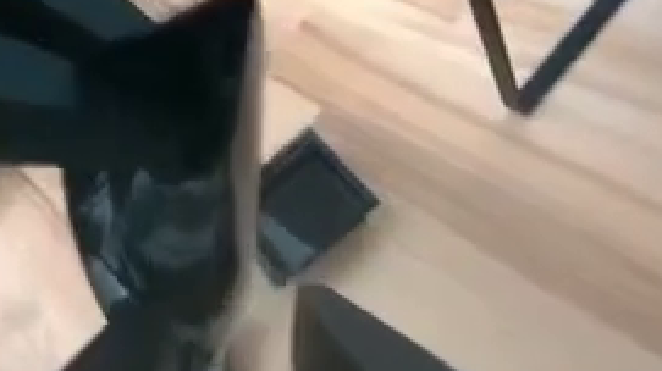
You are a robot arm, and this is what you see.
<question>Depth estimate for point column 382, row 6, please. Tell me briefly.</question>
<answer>Roughly 17.6 in.</answer>
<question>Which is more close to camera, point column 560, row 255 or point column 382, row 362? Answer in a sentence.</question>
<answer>Point column 382, row 362 is in front.</answer>
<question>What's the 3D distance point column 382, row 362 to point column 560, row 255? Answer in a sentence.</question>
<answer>The distance is about 11.0 in.</answer>
